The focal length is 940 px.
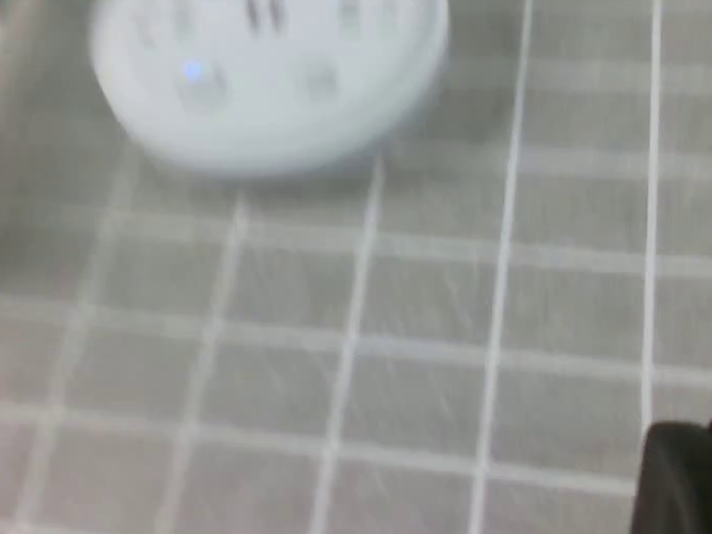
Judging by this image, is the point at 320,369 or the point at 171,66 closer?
the point at 320,369

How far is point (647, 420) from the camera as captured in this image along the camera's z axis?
0.302 metres

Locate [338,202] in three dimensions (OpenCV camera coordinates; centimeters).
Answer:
(-0.7, -2.4, 35.1)

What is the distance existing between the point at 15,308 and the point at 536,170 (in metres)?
0.198

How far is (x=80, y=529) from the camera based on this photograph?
1.015 feet

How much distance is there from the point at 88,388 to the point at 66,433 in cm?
1.7

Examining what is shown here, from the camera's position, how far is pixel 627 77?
14.23 inches

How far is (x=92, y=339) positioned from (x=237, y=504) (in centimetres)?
8.2

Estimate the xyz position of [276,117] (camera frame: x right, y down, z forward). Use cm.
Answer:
(-2.9, -5.4, 33.7)

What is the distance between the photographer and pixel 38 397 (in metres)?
0.330

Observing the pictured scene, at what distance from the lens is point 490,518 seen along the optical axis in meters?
0.295

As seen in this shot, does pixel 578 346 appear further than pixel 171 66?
No

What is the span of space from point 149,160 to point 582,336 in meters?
0.179

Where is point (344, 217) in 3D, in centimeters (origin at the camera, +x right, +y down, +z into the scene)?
(-0.4, -1.9, 34.8)

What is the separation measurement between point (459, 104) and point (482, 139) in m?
0.019

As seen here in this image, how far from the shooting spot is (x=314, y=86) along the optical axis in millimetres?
340

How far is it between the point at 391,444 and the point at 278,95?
131 millimetres

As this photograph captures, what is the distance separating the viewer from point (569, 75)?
1.199 feet

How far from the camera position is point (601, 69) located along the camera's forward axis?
36.4 cm

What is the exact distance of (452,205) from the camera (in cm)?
34.5
